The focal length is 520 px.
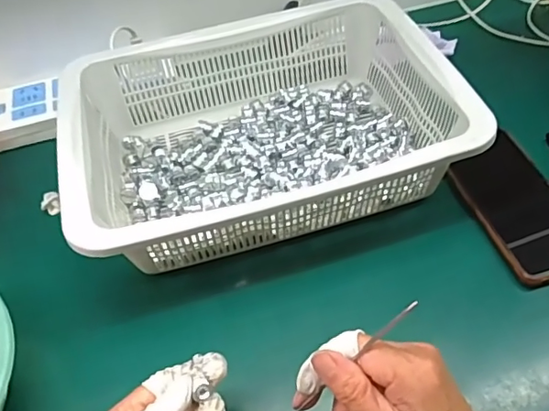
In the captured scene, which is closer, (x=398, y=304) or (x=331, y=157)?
(x=398, y=304)

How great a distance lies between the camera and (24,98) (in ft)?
1.866

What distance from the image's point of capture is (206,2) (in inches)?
26.81

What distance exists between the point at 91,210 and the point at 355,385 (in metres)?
0.226

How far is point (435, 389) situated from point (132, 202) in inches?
12.52

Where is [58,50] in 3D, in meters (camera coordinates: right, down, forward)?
(-0.257, -0.184, 0.627)

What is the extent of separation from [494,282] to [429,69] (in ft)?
0.620

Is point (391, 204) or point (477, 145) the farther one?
point (391, 204)

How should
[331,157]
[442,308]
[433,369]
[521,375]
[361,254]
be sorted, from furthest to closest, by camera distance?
[331,157]
[361,254]
[442,308]
[521,375]
[433,369]

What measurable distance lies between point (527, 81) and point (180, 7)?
42.8cm

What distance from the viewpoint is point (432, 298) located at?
0.404 m

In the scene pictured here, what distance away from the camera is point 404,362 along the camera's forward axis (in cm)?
25.6

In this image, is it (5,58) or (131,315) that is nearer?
(131,315)

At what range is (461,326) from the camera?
38.3cm

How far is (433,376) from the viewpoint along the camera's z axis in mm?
254

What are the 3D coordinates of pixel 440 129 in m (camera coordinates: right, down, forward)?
(0.145, -0.066, 0.452)

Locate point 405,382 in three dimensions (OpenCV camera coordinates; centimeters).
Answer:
(6.5, 8.8, 25.4)

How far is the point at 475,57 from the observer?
1.998 feet

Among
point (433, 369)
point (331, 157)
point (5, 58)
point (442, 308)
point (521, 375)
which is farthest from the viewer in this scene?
point (5, 58)

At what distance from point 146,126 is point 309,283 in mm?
249

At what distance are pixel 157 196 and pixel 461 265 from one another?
26.7 centimetres

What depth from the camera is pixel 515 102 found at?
55.0 centimetres

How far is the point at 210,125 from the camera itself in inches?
21.09
